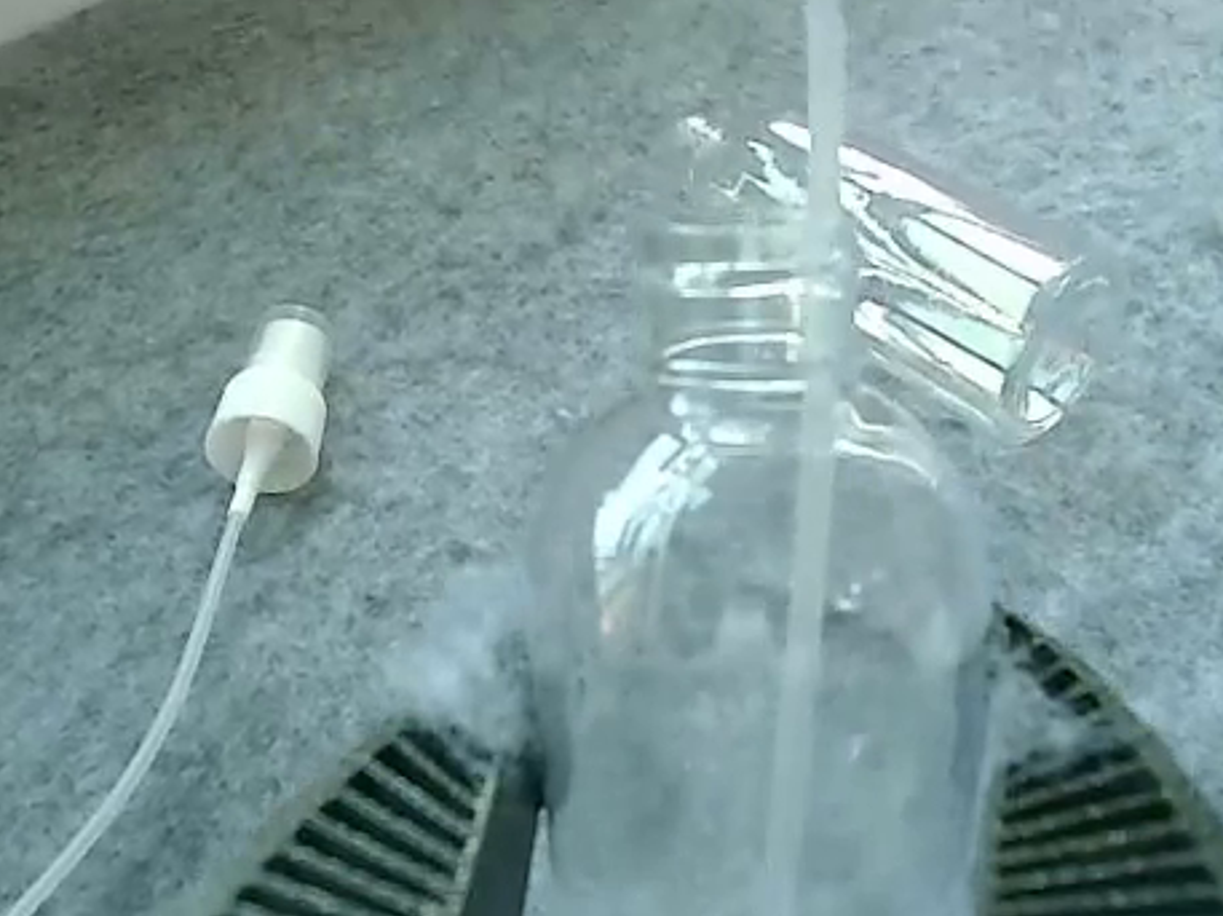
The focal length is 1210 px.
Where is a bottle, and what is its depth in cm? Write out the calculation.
Pixel: (665, 523)
Edge pixels: (531, 636), (983, 636)
Span in the image = 983 - 531 = 452 px
Actual span: about 3.9 cm
Distance = focal length * actual span / span in the image = 1210 * 3.9 / 452 = 10.4 cm
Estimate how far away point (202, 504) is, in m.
0.259
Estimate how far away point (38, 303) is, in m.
0.311
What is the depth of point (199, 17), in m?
0.403
